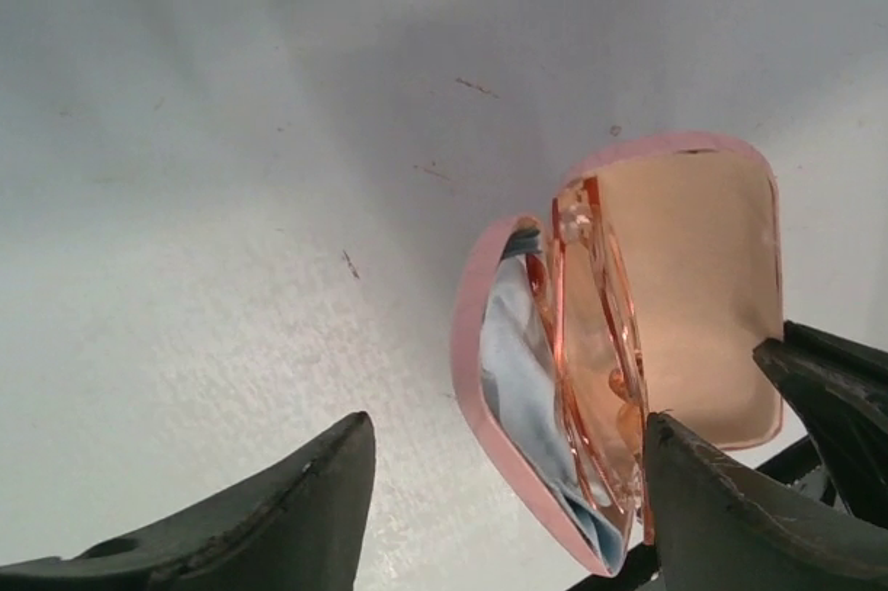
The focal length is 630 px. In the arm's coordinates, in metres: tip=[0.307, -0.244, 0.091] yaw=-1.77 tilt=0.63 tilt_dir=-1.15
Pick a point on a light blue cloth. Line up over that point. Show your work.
Light blue cloth: at (518, 369)
Where the gripper would land: (485, 401)
Gap right in the picture ≈ 0.014 m
Gap up in the picture ≈ 0.001 m
Picture right, in the arm's axes = (cos(yaw), sin(yaw)) = (cos(-1.77), sin(-1.77)) = (-0.198, -0.980)
Picture up, in the arm's axes = (-sin(yaw), cos(yaw)) = (0.980, -0.198)
Move = gap right × picture right + gap up × picture up = 0.014 × (-0.198, -0.980) + 0.001 × (0.980, -0.198) = (-0.002, -0.014) m
New position = tip + move = (0.307, -0.244) + (-0.002, -0.014) = (0.305, -0.258) m
Distance to move = √((-0.002)² + (-0.014)²) = 0.014 m
Lined up already (within 0.02 m)? 0.014 < 0.02, so yes
